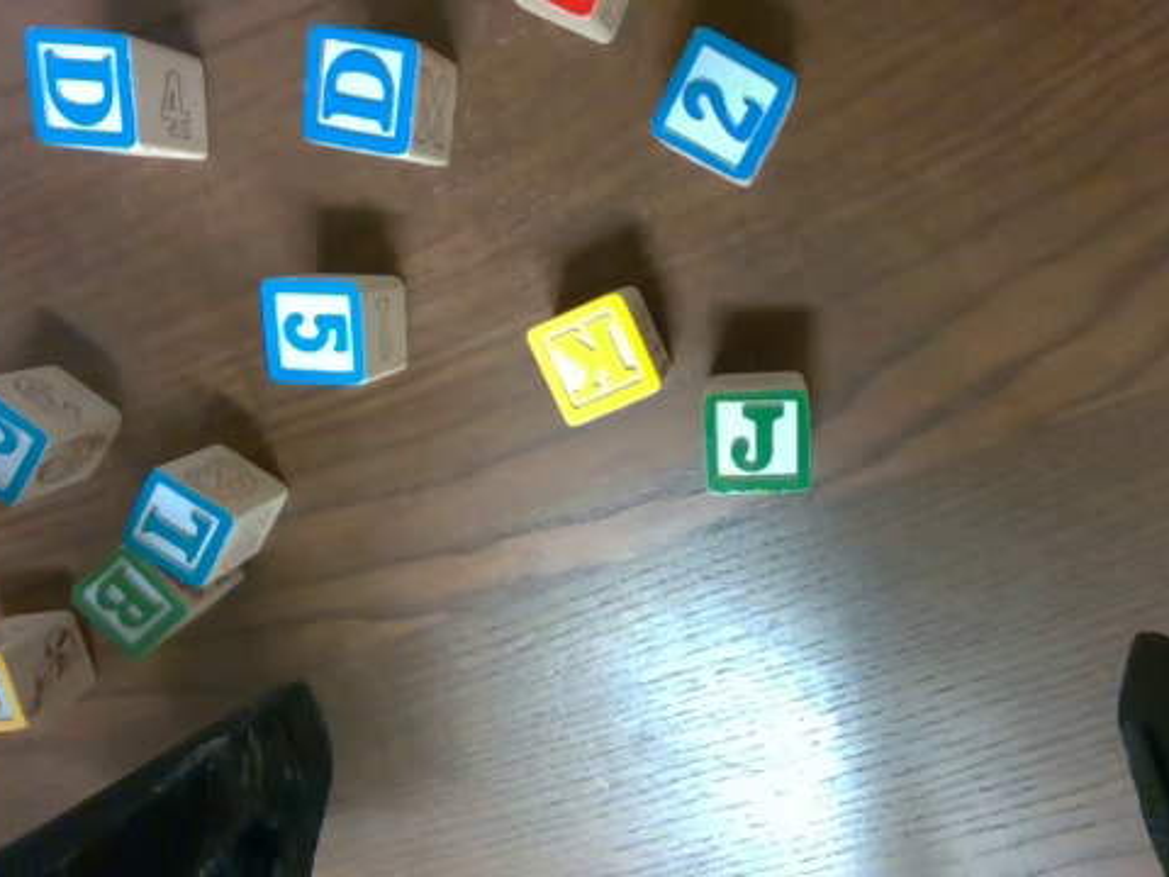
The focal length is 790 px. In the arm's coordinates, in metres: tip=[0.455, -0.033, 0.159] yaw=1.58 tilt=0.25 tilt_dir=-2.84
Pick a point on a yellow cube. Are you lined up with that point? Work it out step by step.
Yellow cube: at (600, 354)
Going straight down, the gripper lands at: (736, 468)
Error right in the image: about -0.038 m
Error up in the image: about 0.032 m
Image right, in the arm's axes = (cos(yaw), sin(yaw)) = (cos(1.58), sin(1.58)) = (-0.009, 1.000)
Image up, in the arm's axes = (-sin(yaw), cos(yaw)) = (-1.000, -0.009)
Move = error right * image right + error up * image up = -0.038 * (-0.009, 1.000) + 0.032 * (-1.000, -0.009) = (-0.032, -0.038) m
Goal = tip + move = (0.455, -0.033) + (-0.032, -0.038) = (0.423, -0.071) m
Distance to move = sqrt((-0.032)^2 + (-0.038)^2) = 0.050 m
Lined up (within 0.02 m)? 0.050 >= 0.02, so no
